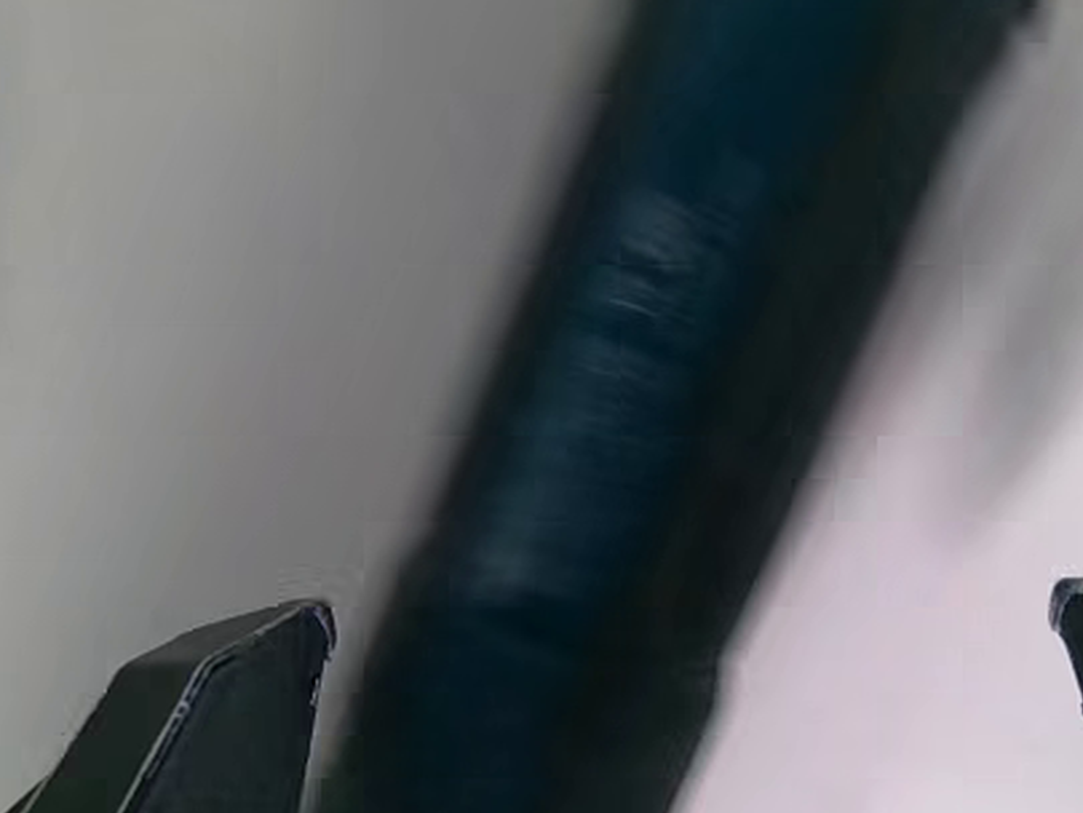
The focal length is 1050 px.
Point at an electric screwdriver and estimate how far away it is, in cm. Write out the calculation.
Position in the image: (509, 763)
Opposite edges: (469, 426), (765, 558)
Size in the image = √((765 − 469)² + (558 − 426)²) = 324 px
Physical size ≈ 3.2 cm
Distance from the camera = focal length × physical size ÷ size in the image = 1050 × 3.2 ÷ 324 = 10.4 cm
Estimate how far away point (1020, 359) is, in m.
0.115
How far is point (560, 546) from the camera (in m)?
0.099
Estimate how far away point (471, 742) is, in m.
0.102
